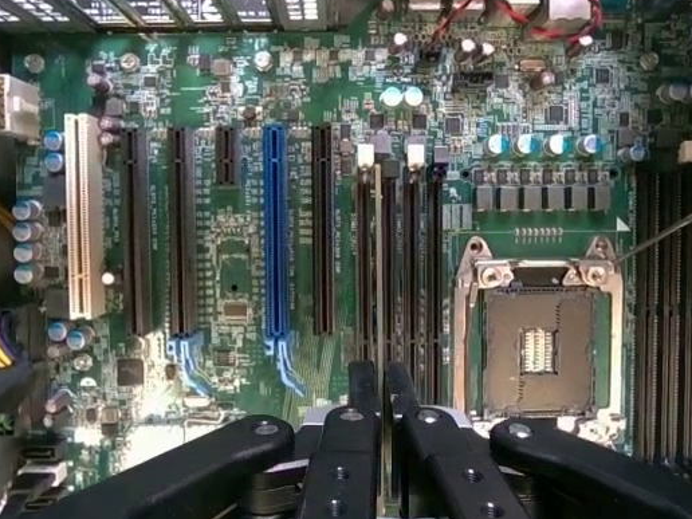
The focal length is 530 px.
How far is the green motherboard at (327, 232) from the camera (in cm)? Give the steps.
True span ≈ 26.7 cm
Endpoints: (43, 253), (635, 211)
Apparent span = √((635 − 43)² + (253 − 211)²) = 593 px
Distance from the camera = focal length × true span / apparent span = 530 × 26.7 / 593 = 23.9 cm
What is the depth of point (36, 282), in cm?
23.4
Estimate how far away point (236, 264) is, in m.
0.237
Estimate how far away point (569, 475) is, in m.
0.091
